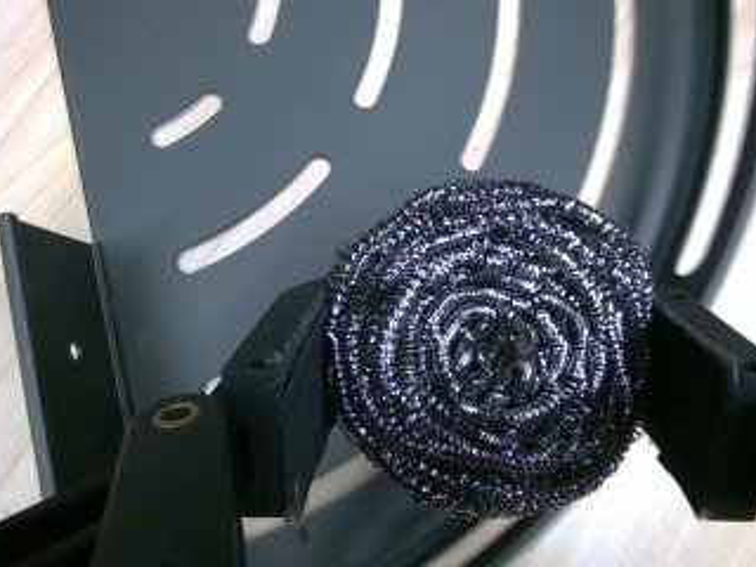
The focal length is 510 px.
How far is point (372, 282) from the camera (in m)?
0.086
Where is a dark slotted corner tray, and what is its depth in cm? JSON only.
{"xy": [157, 53], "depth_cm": 16.6}
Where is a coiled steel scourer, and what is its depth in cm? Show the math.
Location: (492, 289)
Opposite edges: (490, 183), (490, 516)
Span in the image = 516 - 183 = 333 px
Actual span: about 5.5 cm
Distance from the camera = focal length * actual span / span in the image = 510 * 5.5 / 333 = 8.4 cm
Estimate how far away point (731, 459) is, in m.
0.071
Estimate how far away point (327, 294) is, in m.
0.090
